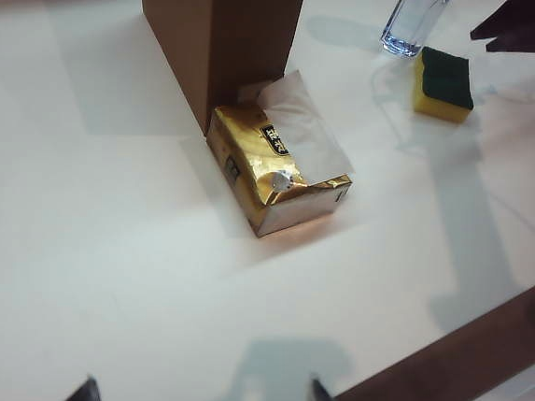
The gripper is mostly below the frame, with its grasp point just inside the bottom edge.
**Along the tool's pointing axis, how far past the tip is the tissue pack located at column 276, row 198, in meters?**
0.296 m from the fingertips.

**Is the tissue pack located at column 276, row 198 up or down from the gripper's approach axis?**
The gripper should go down.

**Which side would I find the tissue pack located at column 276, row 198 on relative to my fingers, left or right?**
Right.

